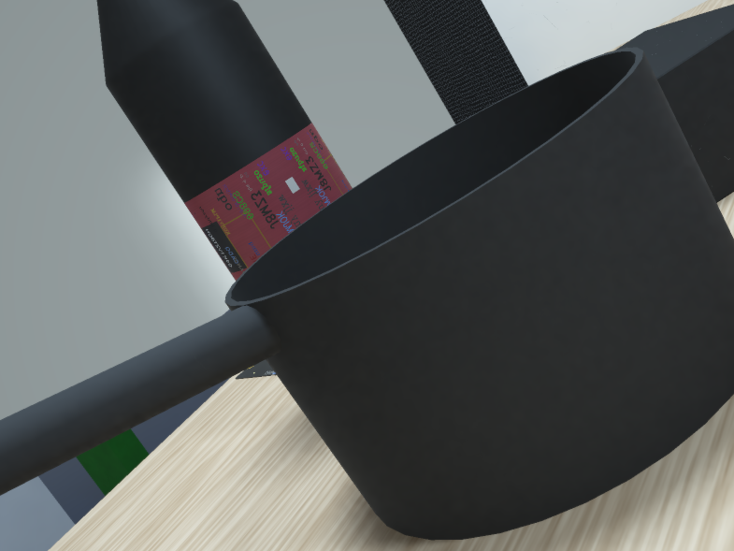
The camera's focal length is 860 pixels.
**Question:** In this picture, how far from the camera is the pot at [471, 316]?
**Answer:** 11.0 inches

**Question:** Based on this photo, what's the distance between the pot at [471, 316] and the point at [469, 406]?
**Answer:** 1.3 inches

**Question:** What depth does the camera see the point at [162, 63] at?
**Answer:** 17.6 inches

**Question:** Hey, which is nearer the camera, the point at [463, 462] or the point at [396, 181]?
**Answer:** the point at [463, 462]

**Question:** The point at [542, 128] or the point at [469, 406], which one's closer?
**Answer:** the point at [469, 406]

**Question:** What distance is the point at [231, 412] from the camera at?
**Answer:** 25.9 inches

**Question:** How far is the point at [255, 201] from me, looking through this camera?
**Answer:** 18.3 inches

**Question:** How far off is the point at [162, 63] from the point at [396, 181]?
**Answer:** 5.4 inches

